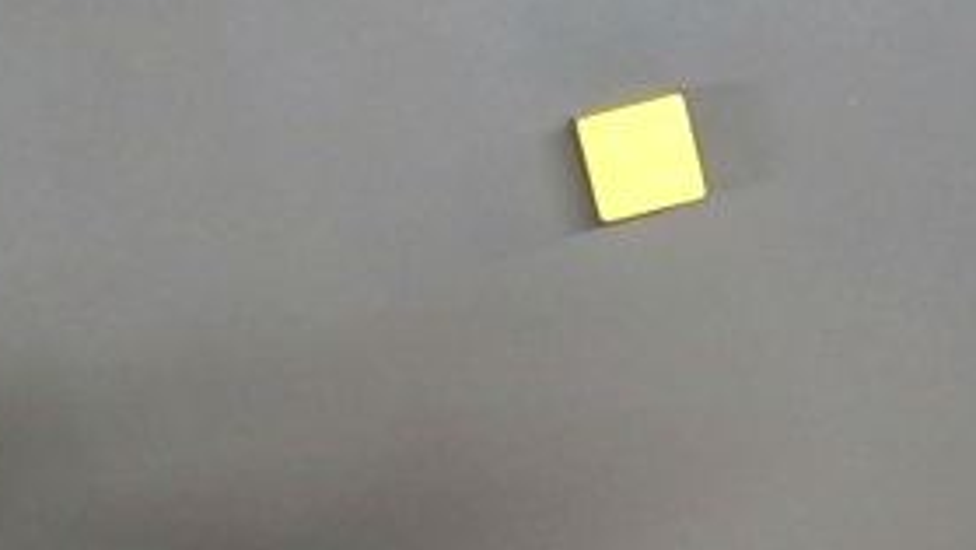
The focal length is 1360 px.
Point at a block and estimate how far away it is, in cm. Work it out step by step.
Position in the image: (641, 152)
Edges: (581, 174), (699, 143)
Span in pixels = sqrt((699 - 581)^2 + (174 - 143)^2) = 122 px
Physical span ≈ 5.7 cm
Distance from the camera = focal length * physical span / span in pixels = 1360 * 5.7 / 122 = 63.5 cm
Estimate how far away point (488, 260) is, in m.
0.671
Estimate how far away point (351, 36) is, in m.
0.655
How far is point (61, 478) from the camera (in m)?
0.679
